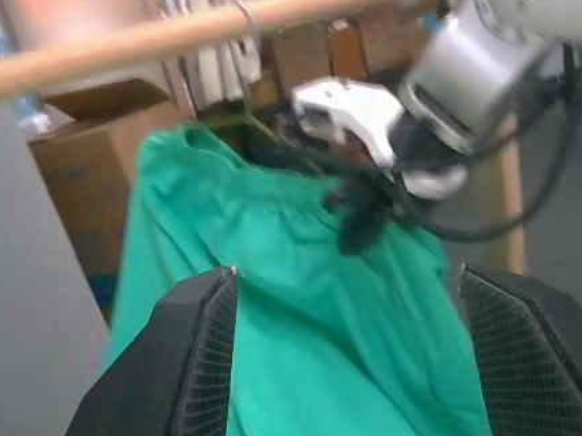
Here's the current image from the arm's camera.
Query: How far off is the teal-green soft fabric shorts located at (320, 354) from the spot at pixel (326, 389) (metres)?
Result: Around 0.026 m.
Query: depth from camera for the teal-green soft fabric shorts located at (320, 354)
Answer in metres.
Result: Around 0.387 m.
Query: Which would the camera see as farther away: the spot at pixel (538, 60) or the spot at pixel (316, 263)?
Result: The spot at pixel (316, 263).
Query: Need the closer of the spot at pixel (326, 389) and the spot at pixel (85, 420) to the camera.
Result: The spot at pixel (85, 420).
Query: I'd like to know which is nearer the camera: the spot at pixel (384, 276) or the spot at pixel (486, 54).
Result: The spot at pixel (486, 54).
